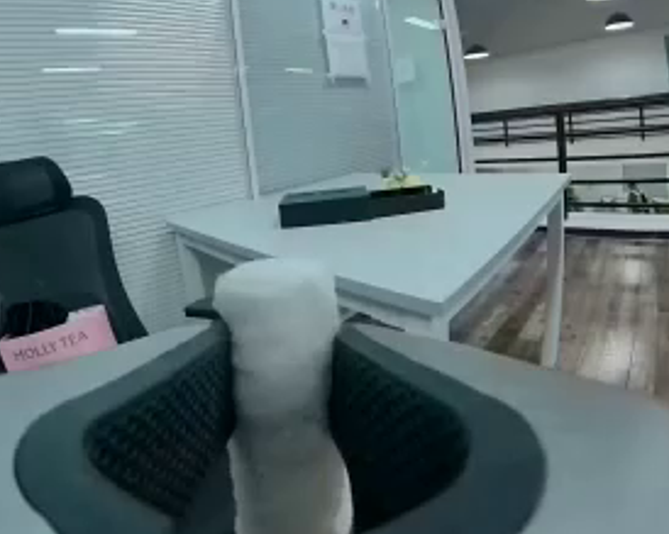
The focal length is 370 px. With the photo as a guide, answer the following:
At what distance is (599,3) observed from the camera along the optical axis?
2.908m

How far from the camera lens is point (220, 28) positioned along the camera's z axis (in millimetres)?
1195

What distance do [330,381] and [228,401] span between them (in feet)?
0.101

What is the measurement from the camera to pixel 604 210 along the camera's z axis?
10.034 ft

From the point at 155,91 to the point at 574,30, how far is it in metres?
4.366

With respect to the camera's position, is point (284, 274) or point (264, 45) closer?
point (284, 274)

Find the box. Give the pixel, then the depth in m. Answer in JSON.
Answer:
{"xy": [360, 201], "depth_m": 0.973}

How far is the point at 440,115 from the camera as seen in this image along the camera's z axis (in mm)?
2650

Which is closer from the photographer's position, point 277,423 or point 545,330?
point 277,423

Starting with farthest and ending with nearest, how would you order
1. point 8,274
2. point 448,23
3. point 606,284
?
point 448,23 > point 606,284 > point 8,274

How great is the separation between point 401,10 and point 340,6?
780 mm

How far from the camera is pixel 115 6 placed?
88.9 centimetres

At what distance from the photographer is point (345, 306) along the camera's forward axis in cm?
70.3

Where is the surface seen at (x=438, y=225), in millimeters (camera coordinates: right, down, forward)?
(249, -92, 891)

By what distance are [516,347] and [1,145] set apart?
209.2 cm

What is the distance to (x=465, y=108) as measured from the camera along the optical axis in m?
2.826

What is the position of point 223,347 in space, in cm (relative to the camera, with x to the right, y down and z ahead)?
(-3.1, 2.4, 10.5)

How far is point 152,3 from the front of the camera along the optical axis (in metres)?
0.974
